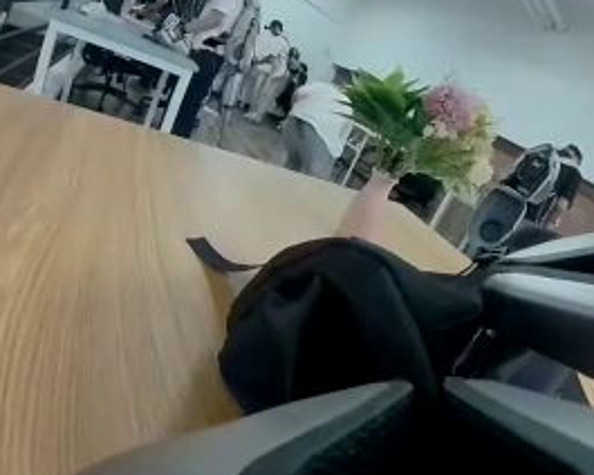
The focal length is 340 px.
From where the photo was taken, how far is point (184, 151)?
0.61 metres

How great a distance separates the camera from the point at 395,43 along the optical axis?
437.2 cm

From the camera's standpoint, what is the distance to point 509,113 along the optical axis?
9.537ft

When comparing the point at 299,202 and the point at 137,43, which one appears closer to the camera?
the point at 299,202

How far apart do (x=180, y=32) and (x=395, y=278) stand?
2412 millimetres

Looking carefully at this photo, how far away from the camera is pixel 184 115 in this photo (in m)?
2.13

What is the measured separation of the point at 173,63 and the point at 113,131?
4.631 ft

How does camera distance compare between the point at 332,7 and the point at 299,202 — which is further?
the point at 332,7

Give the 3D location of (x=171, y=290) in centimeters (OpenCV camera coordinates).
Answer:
(-11.0, 4.5, 30.8)

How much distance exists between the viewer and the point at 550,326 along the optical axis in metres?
0.09

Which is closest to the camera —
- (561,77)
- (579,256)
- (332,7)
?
(579,256)

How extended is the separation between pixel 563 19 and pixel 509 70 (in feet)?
2.73

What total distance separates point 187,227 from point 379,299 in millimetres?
330

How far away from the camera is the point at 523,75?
277.1cm

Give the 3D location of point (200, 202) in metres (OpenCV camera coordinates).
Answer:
(-0.130, -0.045, 0.473)

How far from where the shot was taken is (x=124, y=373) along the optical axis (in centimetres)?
22.0

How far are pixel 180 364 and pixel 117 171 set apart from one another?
0.30m

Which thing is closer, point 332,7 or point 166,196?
point 166,196

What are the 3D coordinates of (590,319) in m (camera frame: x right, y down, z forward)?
(0.088, 0.028, 0.077)

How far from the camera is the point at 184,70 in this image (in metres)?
1.72

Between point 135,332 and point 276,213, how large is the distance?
12.71 inches

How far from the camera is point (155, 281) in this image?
309 mm

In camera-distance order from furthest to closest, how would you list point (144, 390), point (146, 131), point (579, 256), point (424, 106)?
1. point (146, 131)
2. point (424, 106)
3. point (144, 390)
4. point (579, 256)
